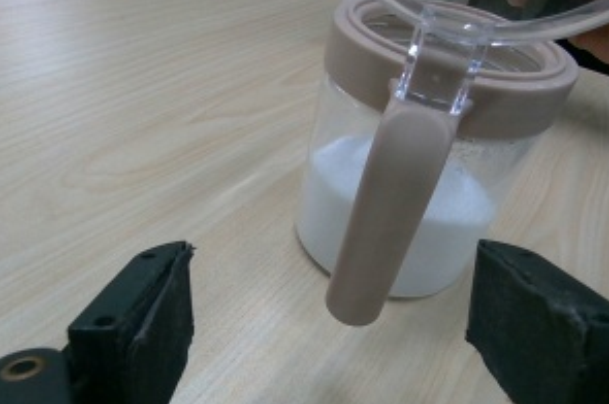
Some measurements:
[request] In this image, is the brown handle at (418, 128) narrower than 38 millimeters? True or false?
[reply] True.
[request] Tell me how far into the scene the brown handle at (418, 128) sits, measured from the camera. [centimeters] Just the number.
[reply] 10.3
